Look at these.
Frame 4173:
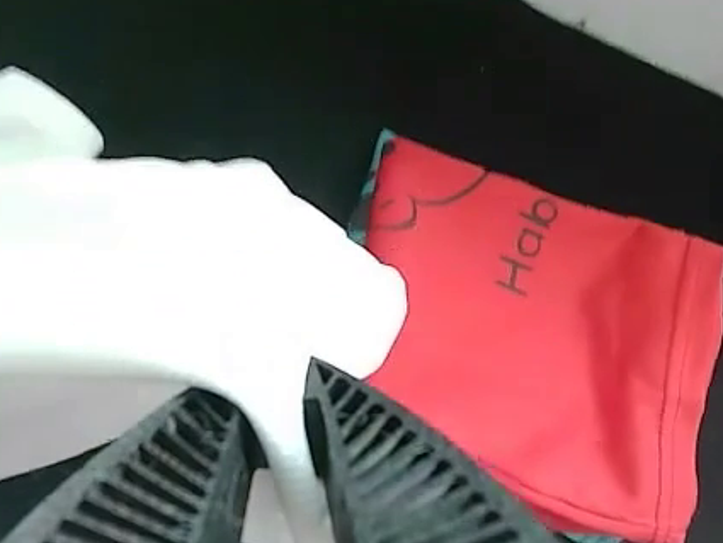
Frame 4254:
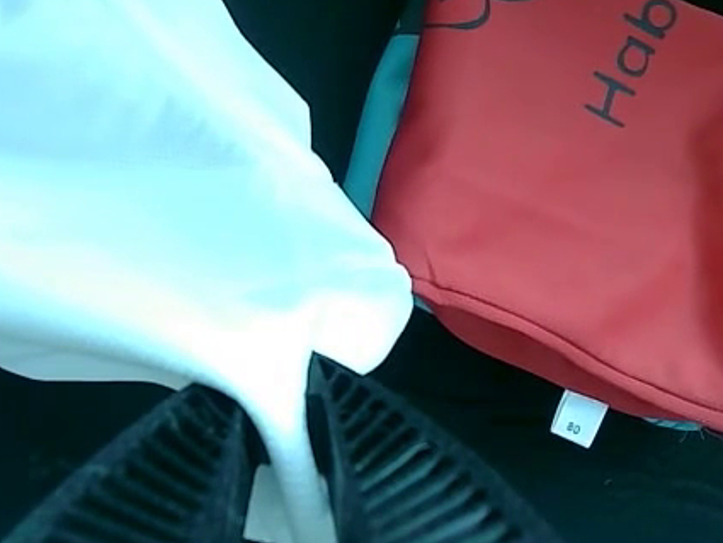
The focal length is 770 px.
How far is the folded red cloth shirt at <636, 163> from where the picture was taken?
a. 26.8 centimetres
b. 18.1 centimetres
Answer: a. 26.8 centimetres
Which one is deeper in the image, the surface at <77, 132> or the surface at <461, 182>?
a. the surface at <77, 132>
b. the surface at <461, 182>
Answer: b. the surface at <461, 182>
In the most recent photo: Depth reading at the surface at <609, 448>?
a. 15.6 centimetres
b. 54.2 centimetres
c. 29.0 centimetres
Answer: c. 29.0 centimetres
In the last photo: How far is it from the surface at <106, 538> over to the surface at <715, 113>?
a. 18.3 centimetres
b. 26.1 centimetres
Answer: b. 26.1 centimetres
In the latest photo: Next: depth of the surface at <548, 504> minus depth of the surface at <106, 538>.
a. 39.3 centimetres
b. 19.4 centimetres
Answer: b. 19.4 centimetres
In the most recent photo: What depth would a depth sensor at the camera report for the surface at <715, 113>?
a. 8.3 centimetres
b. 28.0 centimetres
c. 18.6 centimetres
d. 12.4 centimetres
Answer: b. 28.0 centimetres
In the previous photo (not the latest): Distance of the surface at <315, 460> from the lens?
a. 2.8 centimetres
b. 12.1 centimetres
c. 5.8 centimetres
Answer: b. 12.1 centimetres
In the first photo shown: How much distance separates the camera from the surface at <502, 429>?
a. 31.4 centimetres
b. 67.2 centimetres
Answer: a. 31.4 centimetres
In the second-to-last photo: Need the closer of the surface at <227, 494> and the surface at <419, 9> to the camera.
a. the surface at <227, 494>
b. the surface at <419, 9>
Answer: a. the surface at <227, 494>
